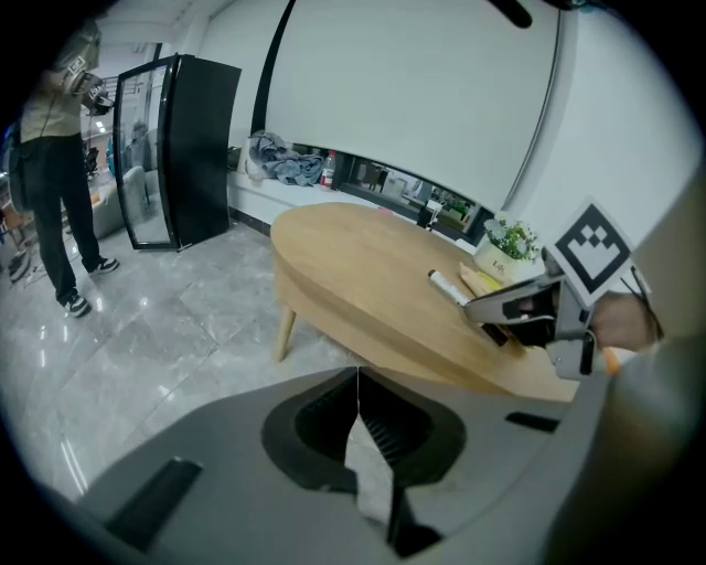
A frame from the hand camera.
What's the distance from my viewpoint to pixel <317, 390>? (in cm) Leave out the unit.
7
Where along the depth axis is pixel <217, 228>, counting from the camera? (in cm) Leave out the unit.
92
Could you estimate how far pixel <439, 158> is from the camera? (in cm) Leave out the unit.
61
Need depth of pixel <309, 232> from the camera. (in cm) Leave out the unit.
28
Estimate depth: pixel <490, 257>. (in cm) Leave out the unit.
39
